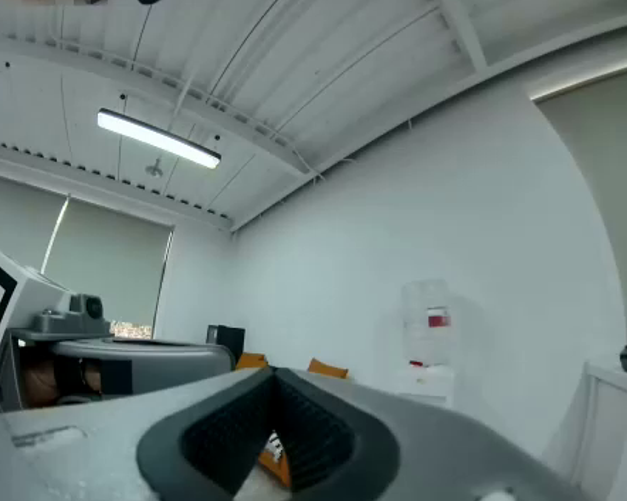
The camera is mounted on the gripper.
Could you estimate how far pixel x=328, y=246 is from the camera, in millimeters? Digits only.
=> 2133
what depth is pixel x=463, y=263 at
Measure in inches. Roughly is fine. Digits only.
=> 50
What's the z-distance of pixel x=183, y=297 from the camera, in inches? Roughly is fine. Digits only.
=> 114
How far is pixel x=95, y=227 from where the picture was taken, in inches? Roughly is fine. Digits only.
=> 86
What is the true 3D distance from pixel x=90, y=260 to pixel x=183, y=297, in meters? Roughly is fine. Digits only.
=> 1.55
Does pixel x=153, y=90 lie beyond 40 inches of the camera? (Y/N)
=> Y
